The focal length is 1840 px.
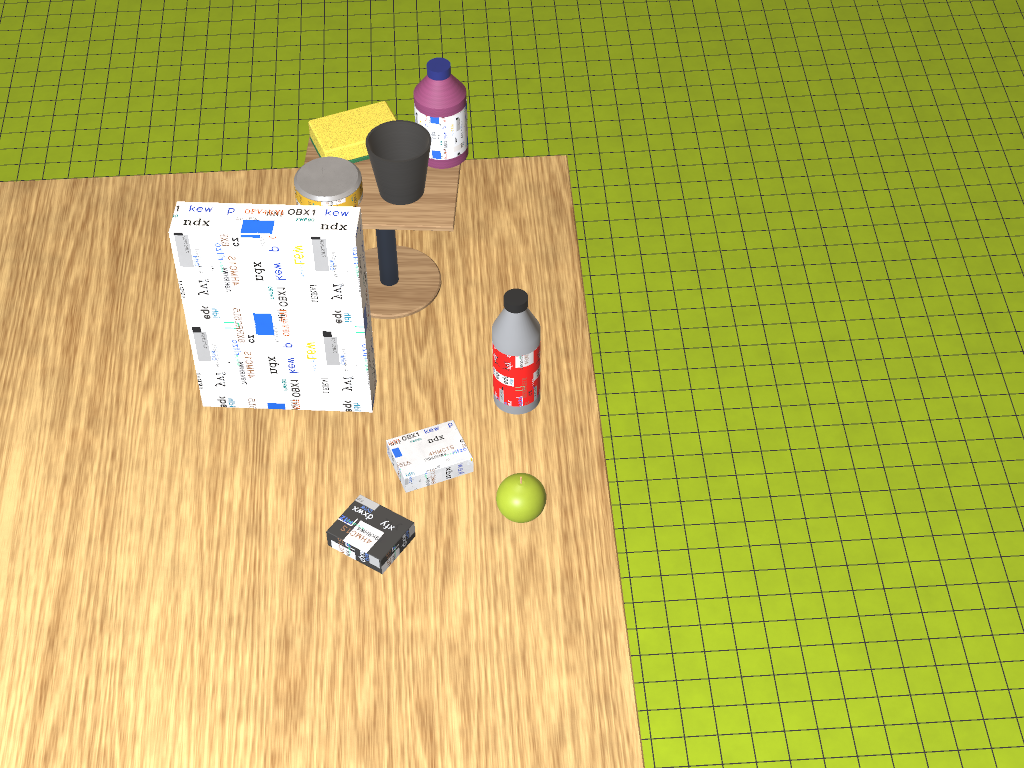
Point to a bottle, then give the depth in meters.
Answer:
(443, 114), 2.300 meters

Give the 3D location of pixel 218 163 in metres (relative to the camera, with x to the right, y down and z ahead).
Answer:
(-0.582, -0.437, 3.644)

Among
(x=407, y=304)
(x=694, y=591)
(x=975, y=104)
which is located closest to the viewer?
(x=407, y=304)

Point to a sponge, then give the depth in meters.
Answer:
(348, 131), 2.368 meters

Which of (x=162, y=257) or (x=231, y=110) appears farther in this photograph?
(x=231, y=110)

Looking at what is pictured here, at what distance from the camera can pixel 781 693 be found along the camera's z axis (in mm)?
2785

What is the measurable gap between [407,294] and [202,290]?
1.186 ft

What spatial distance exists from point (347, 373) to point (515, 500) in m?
0.281

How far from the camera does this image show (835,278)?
340.2 cm

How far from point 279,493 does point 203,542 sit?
11.3 cm

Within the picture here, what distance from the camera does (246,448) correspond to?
7.563ft

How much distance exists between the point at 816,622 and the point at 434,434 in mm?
880

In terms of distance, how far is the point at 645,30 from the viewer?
392.9cm

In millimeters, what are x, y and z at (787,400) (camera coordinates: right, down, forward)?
(479, 29, 3195)

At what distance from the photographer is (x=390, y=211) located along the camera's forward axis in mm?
2309

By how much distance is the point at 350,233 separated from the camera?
212.8 centimetres

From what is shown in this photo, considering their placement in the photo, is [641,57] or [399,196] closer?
[399,196]

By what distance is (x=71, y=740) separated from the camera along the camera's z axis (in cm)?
201.8

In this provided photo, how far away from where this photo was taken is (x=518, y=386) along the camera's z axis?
2302 millimetres
